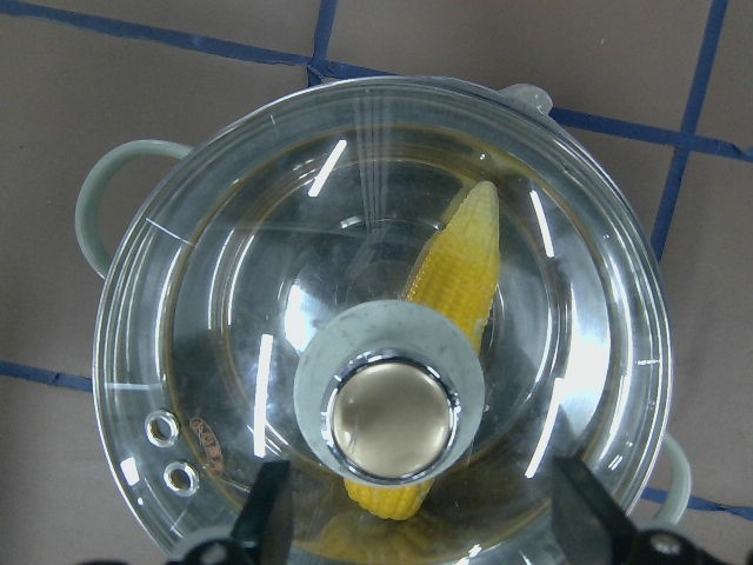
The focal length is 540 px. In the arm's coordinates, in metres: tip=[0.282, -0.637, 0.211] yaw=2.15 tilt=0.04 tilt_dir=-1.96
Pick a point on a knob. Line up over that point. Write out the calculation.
Knob: at (393, 417)
Spot straight below the gripper: (418, 464)
Gap right in the picture ≈ -0.008 m
Gap up in the picture ≈ 0.016 m
Picture right, in the arm's axes = (cos(yaw), sin(yaw)) = (cos(2.15), sin(2.15)) = (-0.547, 0.837)
Picture up, in the arm's axes = (-sin(yaw), cos(yaw)) = (-0.837, -0.547)
Move = gap right × picture right + gap up × picture up = -0.008 × (-0.547, 0.837) + 0.016 × (-0.837, -0.547) = (-0.009, -0.015) m
Goal = tip + move = (0.282, -0.637) + (-0.009, -0.015) = (0.273, -0.652) m
Length of the move = √((-0.009)² + (-0.015)²) = 0.017 m
Lined up to begin with (within 0.02 m)? 0.017 < 0.02, so yes
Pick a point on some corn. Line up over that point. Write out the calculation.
Corn: at (464, 266)
Spot straight below the gripper: (418, 464)
Gap right in the picture ≈ 0.028 m
Gap up in the picture ≈ 0.059 m
Picture right, in the arm's axes = (cos(yaw), sin(yaw)) = (cos(2.15), sin(2.15)) = (-0.547, 0.837)
Picture up, in the arm's axes = (-sin(yaw), cos(yaw)) = (-0.837, -0.547)
Move = gap right × picture right + gap up × picture up = 0.028 × (-0.547, 0.837) + 0.059 × (-0.837, -0.547) = (-0.065, -0.009) m
Goal = tip + move = (0.282, -0.637) + (-0.065, -0.009) = (0.217, -0.646) m
Length of the move = √((-0.065)² + (-0.009)²) = 0.066 m
Lined up to begin with (within 0.02 m)? 0.066 ≥ 0.02, so no
